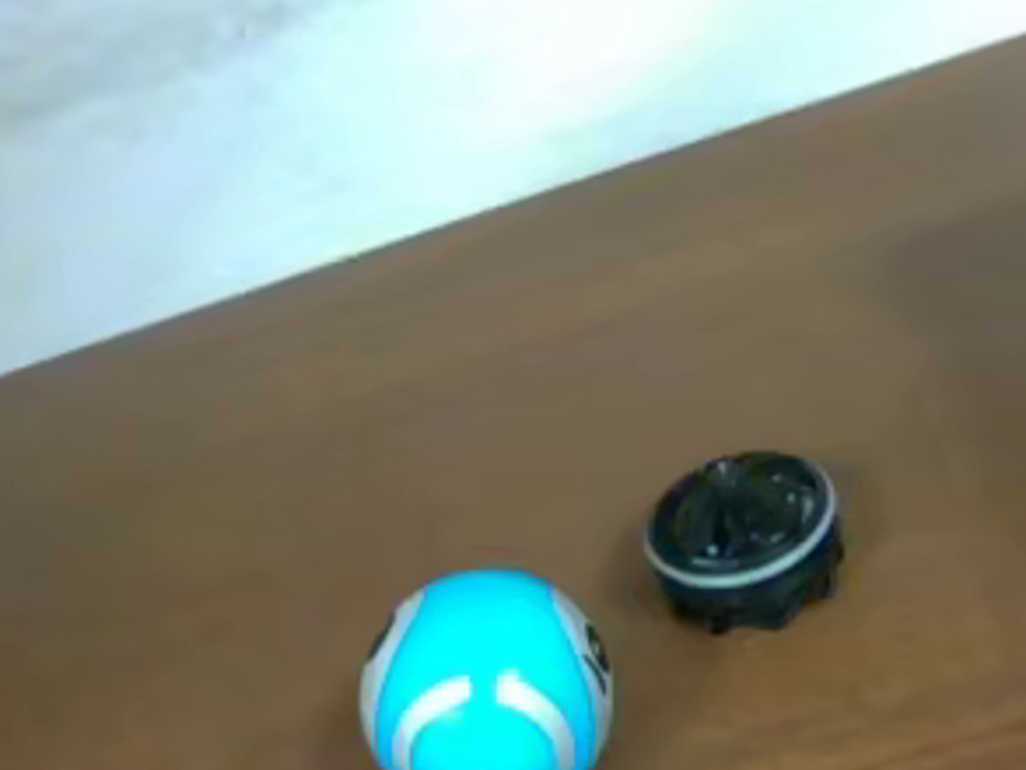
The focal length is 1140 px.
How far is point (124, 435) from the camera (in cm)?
53.1
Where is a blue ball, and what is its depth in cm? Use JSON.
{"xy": [484, 673], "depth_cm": 25.1}
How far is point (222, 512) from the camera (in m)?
0.448
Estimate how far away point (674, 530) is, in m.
0.313
